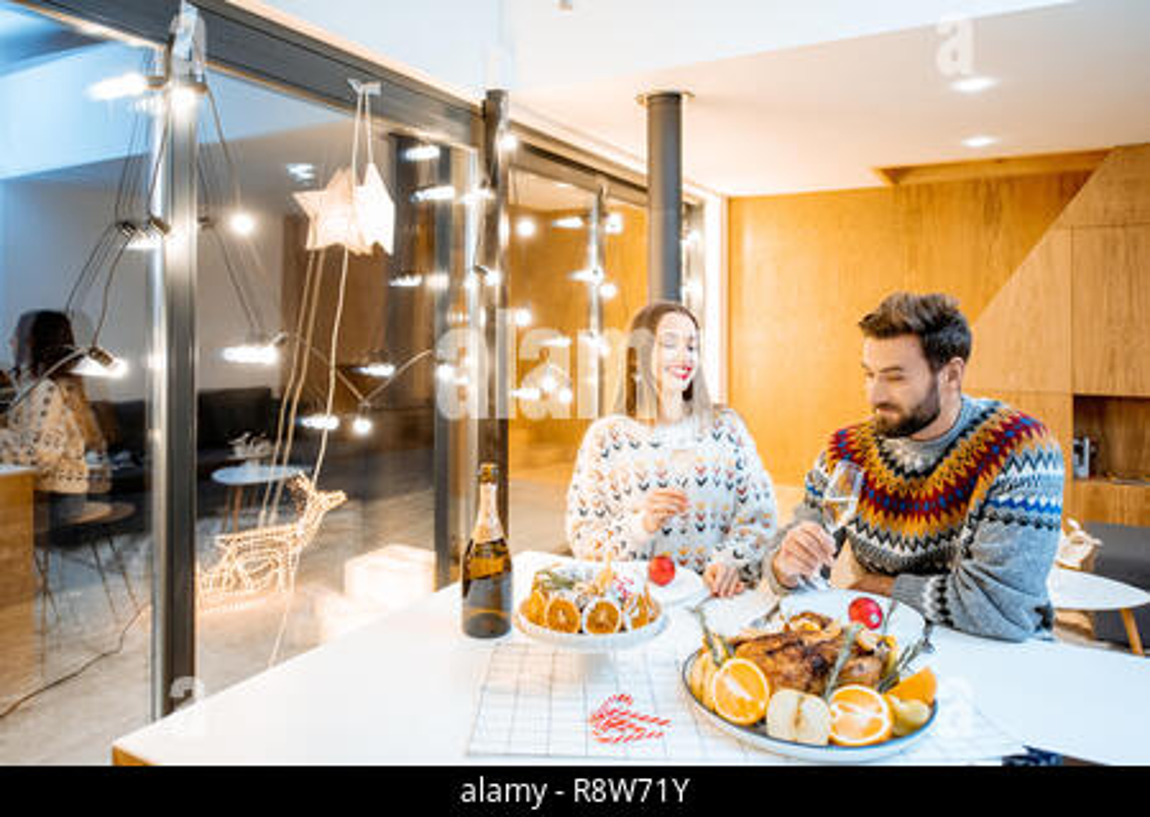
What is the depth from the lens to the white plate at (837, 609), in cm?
128.5
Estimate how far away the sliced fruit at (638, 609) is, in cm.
107.9
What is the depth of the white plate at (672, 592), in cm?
135.6
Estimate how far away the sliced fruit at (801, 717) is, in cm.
81.6
